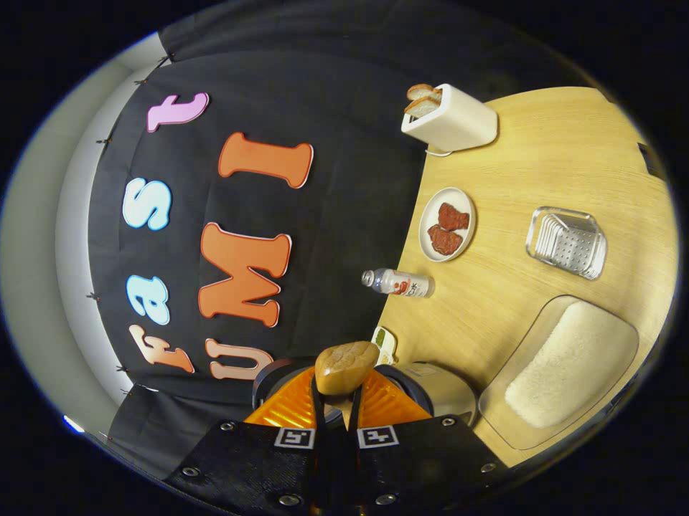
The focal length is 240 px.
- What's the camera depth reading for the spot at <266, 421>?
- 6.6 cm
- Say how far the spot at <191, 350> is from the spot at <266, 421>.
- 100.3 cm
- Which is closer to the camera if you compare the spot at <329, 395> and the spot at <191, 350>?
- the spot at <329, 395>
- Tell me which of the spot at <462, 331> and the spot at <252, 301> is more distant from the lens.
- the spot at <252, 301>
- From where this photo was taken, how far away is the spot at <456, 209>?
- 52.6 cm
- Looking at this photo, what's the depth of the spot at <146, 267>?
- 62.6 cm
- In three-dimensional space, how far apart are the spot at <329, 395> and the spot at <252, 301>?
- 73.5 cm
